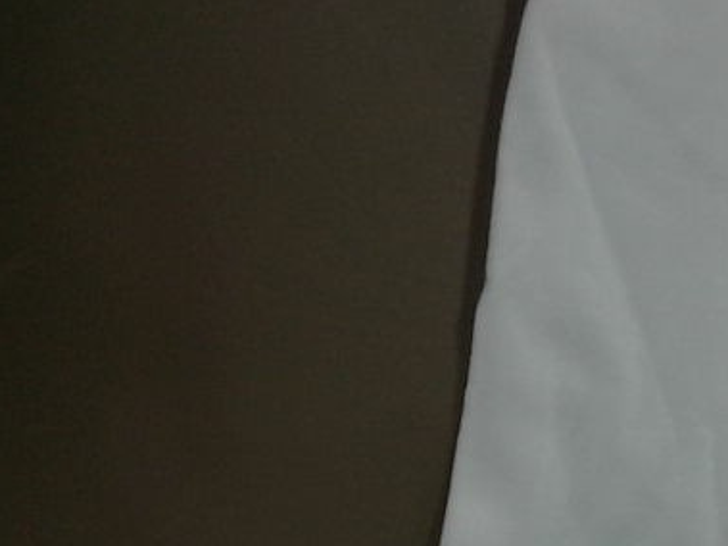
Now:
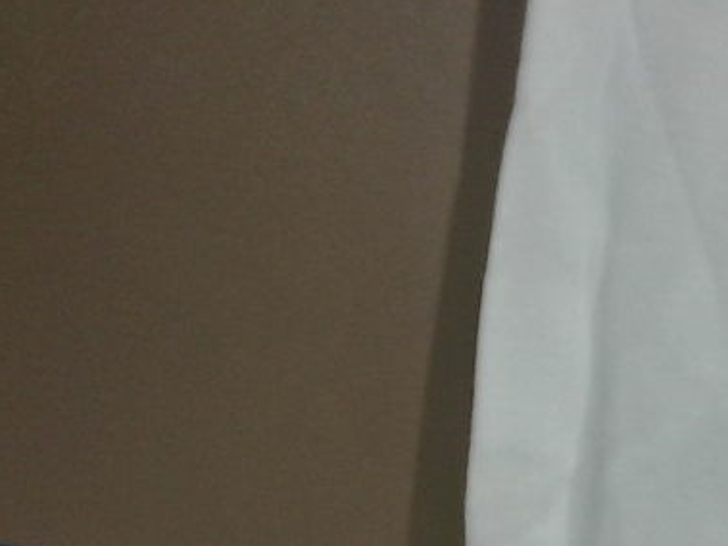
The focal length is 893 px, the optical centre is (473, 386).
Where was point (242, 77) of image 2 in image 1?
[274, 257]
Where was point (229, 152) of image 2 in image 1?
[262, 321]
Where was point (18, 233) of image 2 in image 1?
[78, 395]
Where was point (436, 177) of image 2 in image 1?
[442, 338]
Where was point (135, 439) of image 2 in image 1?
out of view
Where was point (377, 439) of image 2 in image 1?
out of view
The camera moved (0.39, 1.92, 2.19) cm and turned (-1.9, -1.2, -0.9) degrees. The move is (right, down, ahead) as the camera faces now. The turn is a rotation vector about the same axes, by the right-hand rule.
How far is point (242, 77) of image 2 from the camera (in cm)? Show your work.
Same point in image 1: (274, 257)
Lens distortion: small
With the camera's turn undone = (274, 257) rotated by (1.9, 1.2, 0.9) degrees = (295, 224)
Disparity in y = 224 - 77 = 147 px
Pixels from centre = 224 - 386 = -162 px
Depth = (focal length * move down - pixels from centre * move ahead) / disparity = (893 * 1.92 - (-162) * 2.19) / 147 = (1714.56 - (-354.78)) / 147 = 2069.34 / 147 = 14.1 cm
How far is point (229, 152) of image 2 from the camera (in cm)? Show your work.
Same point in image 1: (262, 321)
Lens distortion: small
With the camera's turn undone = (262, 321) rotated by (1.9, 1.2, 0.9) degrees = (282, 288)
Disparity in y = 288 - 152 = 136 px
Pixels from centre = 288 - 386 = -98 px
Depth = (focal length * move down - pixels from centre * move ahead) / disparity = (893 * 1.92 - (-98) * 2.19) / 136 = (1714.56 - (-214.62)) / 136 = 1929.18 / 136 = 14.2 cm
